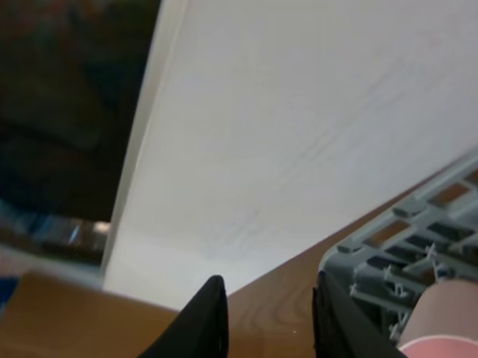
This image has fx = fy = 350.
fingertips to the big grey lattice dishwasher rack near (454, 233) along approach axis ... 228 millimetres
the big grey lattice dishwasher rack near (454, 233) left/right from fingers ... 191 millimetres to the right
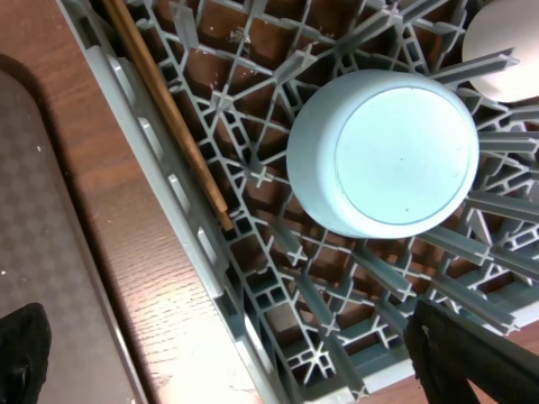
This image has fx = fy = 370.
fingertips to the white cup near (381, 155) along approach axis ... 133 millimetres
the white cup near (381, 155) left/right from fingers ... 92 millimetres to the right
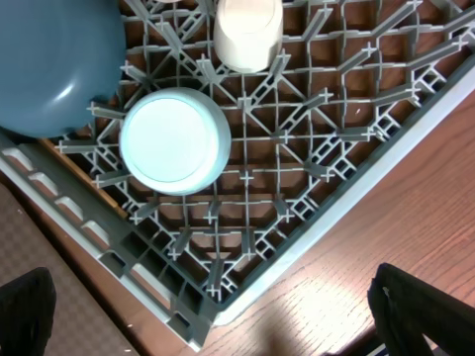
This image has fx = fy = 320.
fingertips to the white cup near (247, 24) along approach axis ... 240 millimetres
the white cup near (247, 24) left/right from fingers ... 34 millimetres to the right
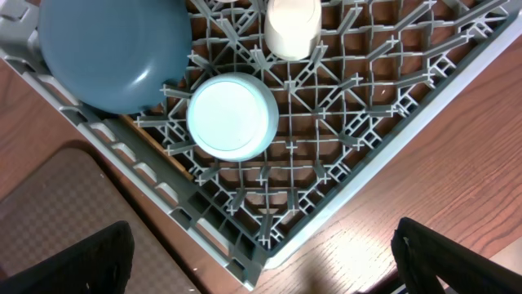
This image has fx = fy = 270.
fingertips to the white cup near (292, 21) along approach axis ... 240 millimetres
the white cup near (292, 21) left/right from fingers ... 34 millimetres to the right
